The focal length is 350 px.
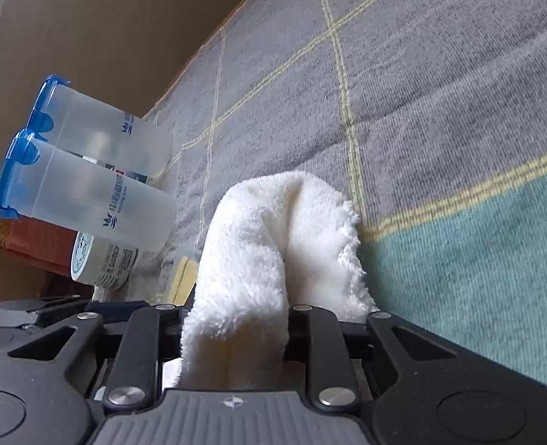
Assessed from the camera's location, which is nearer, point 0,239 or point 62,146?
point 62,146

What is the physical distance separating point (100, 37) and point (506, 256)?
77.3 centimetres

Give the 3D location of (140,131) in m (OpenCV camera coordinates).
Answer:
(-0.146, -0.102, 0.370)

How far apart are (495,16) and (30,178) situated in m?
0.34

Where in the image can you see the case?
(184, 279)

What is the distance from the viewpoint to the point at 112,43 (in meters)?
0.63

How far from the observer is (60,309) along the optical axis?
0.23 m

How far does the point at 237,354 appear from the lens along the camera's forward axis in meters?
0.09

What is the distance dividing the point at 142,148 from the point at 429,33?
1.025 feet

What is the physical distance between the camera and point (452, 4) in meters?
0.15

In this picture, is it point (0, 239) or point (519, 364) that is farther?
point (0, 239)

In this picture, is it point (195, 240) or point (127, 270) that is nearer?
point (195, 240)

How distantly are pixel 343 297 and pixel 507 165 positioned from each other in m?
0.08

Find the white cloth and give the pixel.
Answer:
(269, 245)

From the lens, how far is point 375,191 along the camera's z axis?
165mm

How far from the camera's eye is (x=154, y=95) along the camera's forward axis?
76.9 cm

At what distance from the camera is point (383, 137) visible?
168 millimetres

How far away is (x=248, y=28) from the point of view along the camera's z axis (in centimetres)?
33.6

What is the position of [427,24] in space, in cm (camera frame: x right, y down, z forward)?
(8.7, -10.6, 16.1)
